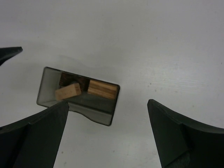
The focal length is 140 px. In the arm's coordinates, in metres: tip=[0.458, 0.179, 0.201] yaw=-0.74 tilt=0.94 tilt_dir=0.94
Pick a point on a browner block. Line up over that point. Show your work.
Browner block: at (102, 89)
Spot straight below the gripper: (121, 98)
Offset right in the image ≈ -0.039 m
Offset up in the image ≈ 0.019 m
Image right, in the arm's axes = (cos(yaw), sin(yaw)) = (cos(-0.74), sin(-0.74)) = (0.738, -0.674)
Image up, in the arm's axes = (-sin(yaw), cos(yaw)) = (0.674, 0.738)
Move = offset right × image right + offset up × image up = -0.039 × (0.738, -0.674) + 0.019 × (0.674, 0.738) = (-0.016, 0.040) m
Goal = tip + move = (0.458, 0.179) + (-0.016, 0.040) = (0.442, 0.219) m
Distance to move = √((-0.016)² + 0.040²) = 0.043 m
Already lined up (within 0.02 m)? 0.043 ≥ 0.02, so no
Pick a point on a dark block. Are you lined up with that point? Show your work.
Dark block: at (70, 80)
Spot straight below the gripper: (121, 98)
Offset right in the image ≈ -0.124 m
Offset up in the image ≈ 0.044 m
Image right, in the arm's axes = (cos(yaw), sin(yaw)) = (cos(-0.74), sin(-0.74)) = (0.738, -0.674)
Image up, in the arm's axes = (-sin(yaw), cos(yaw)) = (0.674, 0.738)
Move = offset right × image right + offset up × image up = -0.124 × (0.738, -0.674) + 0.044 × (0.674, 0.738) = (-0.062, 0.116) m
Goal = tip + move = (0.458, 0.179) + (-0.062, 0.116) = (0.396, 0.295) m
Distance to move = √((-0.062)² + 0.116²) = 0.132 m
Lined up (within 0.02 m)? 0.132 ≥ 0.02, so no
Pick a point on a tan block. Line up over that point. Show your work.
Tan block: at (67, 92)
Spot straight below the gripper: (121, 98)
Offset right in the image ≈ -0.113 m
Offset up in the image ≈ 0.015 m
Image right, in the arm's axes = (cos(yaw), sin(yaw)) = (cos(-0.74), sin(-0.74)) = (0.738, -0.674)
Image up, in the arm's axes = (-sin(yaw), cos(yaw)) = (0.674, 0.738)
Move = offset right × image right + offset up × image up = -0.113 × (0.738, -0.674) + 0.015 × (0.674, 0.738) = (-0.073, 0.087) m
Goal = tip + move = (0.458, 0.179) + (-0.073, 0.087) = (0.385, 0.266) m
Distance to move = √((-0.073)² + 0.087²) = 0.114 m
Already lined up (within 0.02 m)? 0.114 ≥ 0.02, so no
